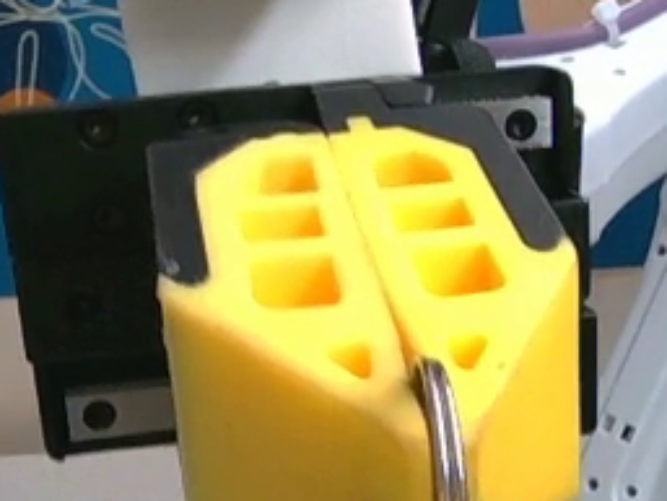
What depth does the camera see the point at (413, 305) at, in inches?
That's 4.5 in.
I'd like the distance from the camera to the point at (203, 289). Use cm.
It's roughly 11.6 cm from the lens.
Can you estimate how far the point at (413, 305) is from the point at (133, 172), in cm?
approx 6.6 cm
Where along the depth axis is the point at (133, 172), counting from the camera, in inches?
Approximately 6.4 in.
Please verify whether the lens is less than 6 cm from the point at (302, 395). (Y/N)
N
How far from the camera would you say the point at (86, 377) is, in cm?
The camera is 17.5 cm from the point at (86, 377).
